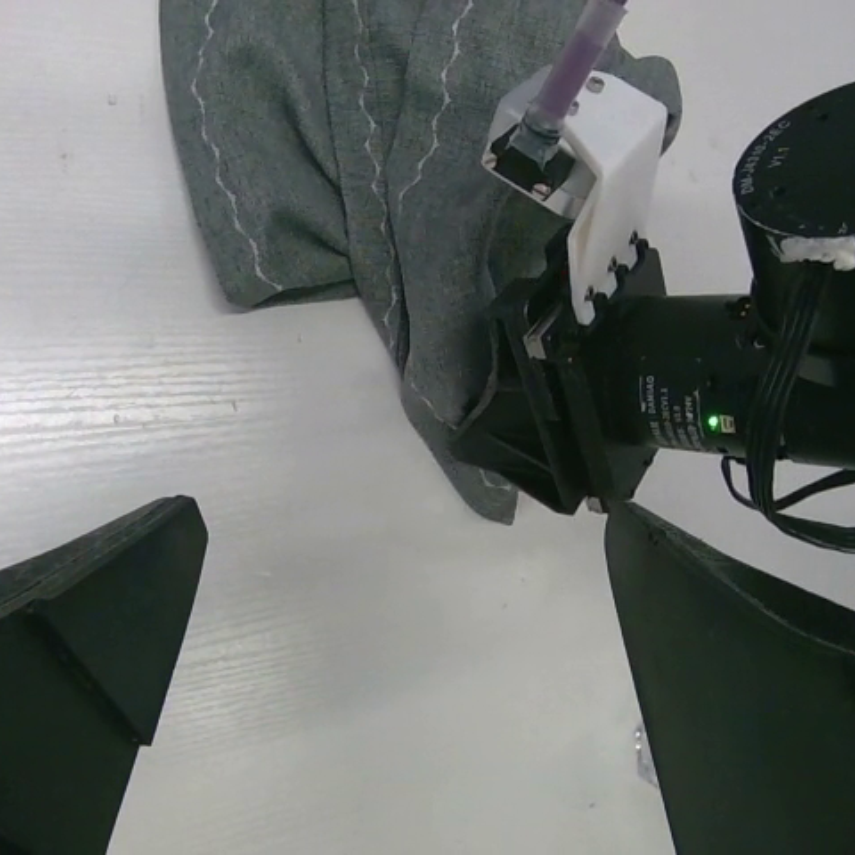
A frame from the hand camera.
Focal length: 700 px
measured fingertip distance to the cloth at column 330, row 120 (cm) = 26.2
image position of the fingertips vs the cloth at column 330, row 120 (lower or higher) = lower
